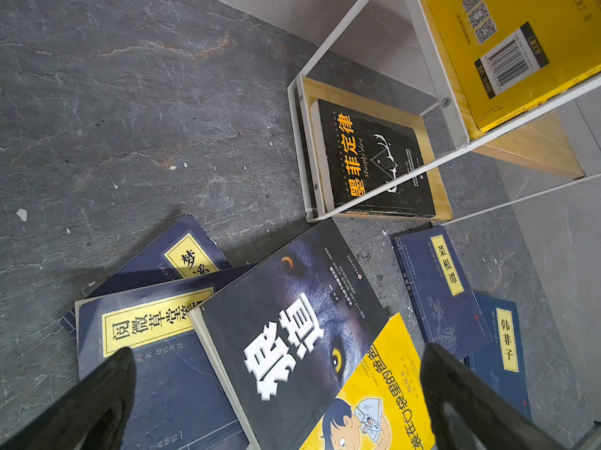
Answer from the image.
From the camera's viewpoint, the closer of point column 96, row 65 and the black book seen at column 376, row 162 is point column 96, row 65.
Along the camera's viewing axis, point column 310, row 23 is 479 millimetres out.
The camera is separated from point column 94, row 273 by 237 millimetres.
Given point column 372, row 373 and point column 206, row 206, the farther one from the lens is point column 372, row 373.
